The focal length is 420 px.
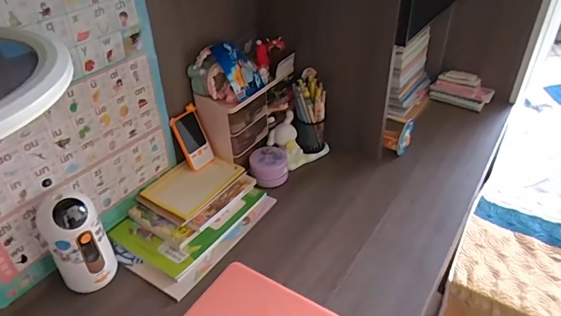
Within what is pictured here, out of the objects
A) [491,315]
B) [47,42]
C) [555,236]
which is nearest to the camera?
[47,42]

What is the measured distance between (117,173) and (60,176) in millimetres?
109

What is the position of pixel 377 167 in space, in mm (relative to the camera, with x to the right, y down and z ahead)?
(214, 22, 926)

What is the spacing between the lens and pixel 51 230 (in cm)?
62.8

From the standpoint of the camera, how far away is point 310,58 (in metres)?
0.929

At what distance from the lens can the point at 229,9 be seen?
2.969 feet

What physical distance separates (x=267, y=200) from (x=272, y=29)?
0.376m

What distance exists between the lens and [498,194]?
122.9cm

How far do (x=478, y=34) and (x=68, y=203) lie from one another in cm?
99.4

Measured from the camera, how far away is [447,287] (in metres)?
1.032

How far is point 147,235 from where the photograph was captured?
31.04 inches

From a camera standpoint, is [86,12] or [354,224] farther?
[354,224]

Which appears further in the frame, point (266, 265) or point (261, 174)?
point (261, 174)

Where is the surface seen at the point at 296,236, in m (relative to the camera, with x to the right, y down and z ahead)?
(0.031, 0.146, 0.784)

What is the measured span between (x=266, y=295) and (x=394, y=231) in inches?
10.71

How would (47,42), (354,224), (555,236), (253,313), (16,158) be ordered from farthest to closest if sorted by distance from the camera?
(555,236), (354,224), (253,313), (16,158), (47,42)

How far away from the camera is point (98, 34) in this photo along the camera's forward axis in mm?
639

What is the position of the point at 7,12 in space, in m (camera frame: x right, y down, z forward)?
(-0.337, -0.180, 0.528)

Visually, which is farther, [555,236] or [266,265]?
[555,236]

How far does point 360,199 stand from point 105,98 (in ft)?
1.670

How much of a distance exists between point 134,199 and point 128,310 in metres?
0.217

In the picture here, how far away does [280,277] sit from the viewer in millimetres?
724

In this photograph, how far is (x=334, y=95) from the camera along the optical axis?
3.077 ft
